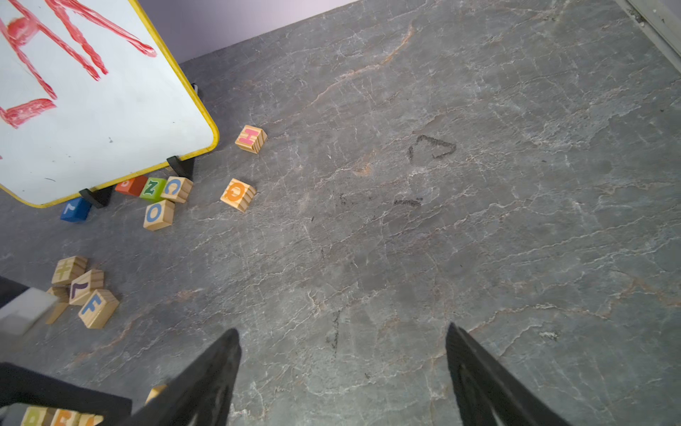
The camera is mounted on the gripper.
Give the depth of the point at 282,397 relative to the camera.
It's about 20.7 centimeters away.
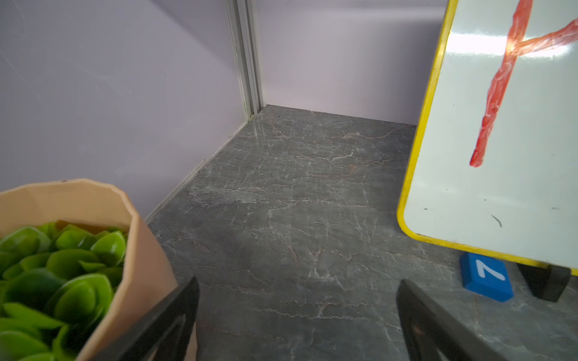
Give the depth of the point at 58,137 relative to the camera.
It's about 19.5 centimeters away.
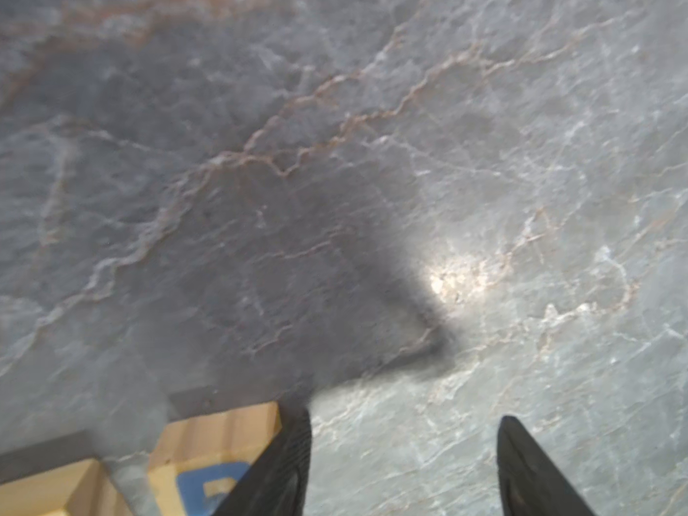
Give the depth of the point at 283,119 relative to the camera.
It's about 7.8 centimeters away.
